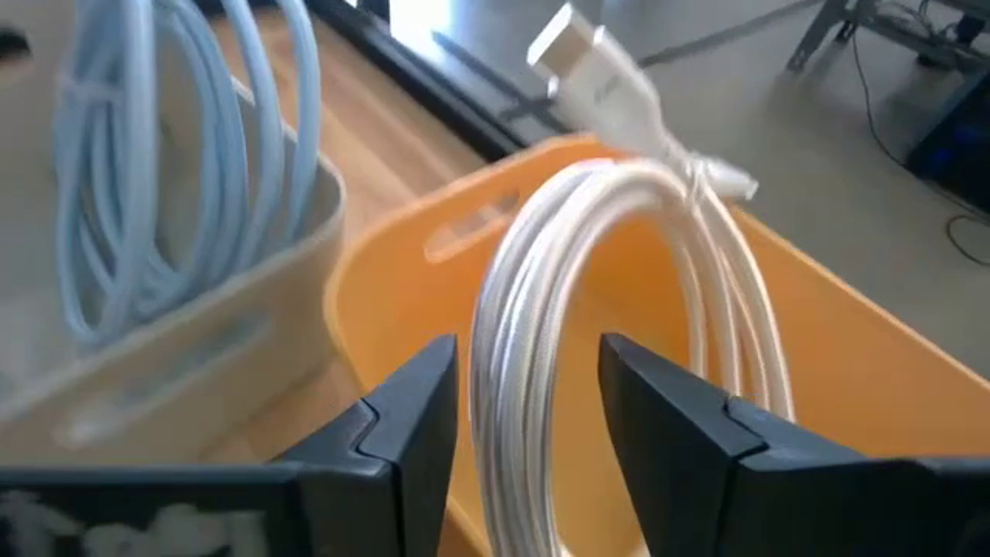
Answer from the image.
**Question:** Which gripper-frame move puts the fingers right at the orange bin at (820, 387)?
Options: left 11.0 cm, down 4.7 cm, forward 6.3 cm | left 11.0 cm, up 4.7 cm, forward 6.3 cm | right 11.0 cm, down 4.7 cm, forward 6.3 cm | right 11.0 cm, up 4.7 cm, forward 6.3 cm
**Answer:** right 11.0 cm, down 4.7 cm, forward 6.3 cm

